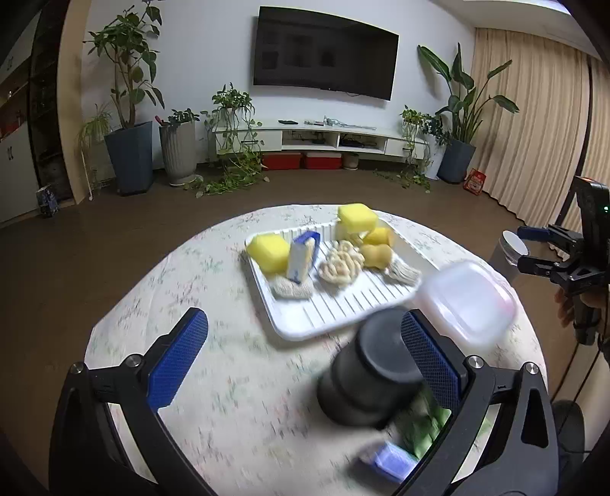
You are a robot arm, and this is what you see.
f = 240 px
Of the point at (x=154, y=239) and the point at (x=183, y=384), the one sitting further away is the point at (x=154, y=239).
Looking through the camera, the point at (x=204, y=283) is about 12.4 in away.
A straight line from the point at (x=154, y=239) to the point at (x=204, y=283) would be 41.6 in long.
